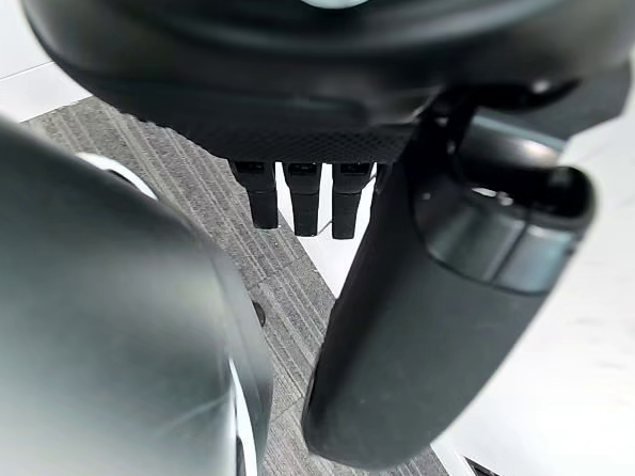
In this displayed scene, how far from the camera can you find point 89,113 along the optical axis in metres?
0.576

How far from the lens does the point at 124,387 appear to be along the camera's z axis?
6.1 centimetres

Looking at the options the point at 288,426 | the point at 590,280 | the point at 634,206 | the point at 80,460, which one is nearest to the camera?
the point at 80,460

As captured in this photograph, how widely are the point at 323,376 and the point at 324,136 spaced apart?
0.049 m

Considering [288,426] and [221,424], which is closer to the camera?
[221,424]

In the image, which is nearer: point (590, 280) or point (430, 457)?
point (590, 280)

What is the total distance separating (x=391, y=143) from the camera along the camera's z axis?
70 millimetres

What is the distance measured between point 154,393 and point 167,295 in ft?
0.077

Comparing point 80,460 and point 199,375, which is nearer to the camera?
point 80,460

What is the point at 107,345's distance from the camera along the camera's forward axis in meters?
0.062

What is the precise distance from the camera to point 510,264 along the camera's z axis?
3.9 cm

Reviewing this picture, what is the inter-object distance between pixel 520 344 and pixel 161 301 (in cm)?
29.7

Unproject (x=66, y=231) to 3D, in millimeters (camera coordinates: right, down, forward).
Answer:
(-52, -1, 68)

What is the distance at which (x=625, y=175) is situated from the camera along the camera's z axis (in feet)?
0.502

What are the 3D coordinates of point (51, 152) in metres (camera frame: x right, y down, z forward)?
(-0.067, -0.022, 0.083)

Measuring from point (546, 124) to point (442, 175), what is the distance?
0.018 meters

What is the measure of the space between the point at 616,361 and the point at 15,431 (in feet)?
0.967

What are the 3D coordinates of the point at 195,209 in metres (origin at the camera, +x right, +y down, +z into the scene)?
(-0.219, -0.050, 0.586)

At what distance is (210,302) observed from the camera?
0.100 m

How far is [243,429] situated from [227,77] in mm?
106

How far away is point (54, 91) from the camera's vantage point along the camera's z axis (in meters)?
0.519

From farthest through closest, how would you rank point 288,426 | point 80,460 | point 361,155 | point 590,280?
point 288,426, point 590,280, point 361,155, point 80,460

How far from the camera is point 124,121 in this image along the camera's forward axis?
59.0 cm
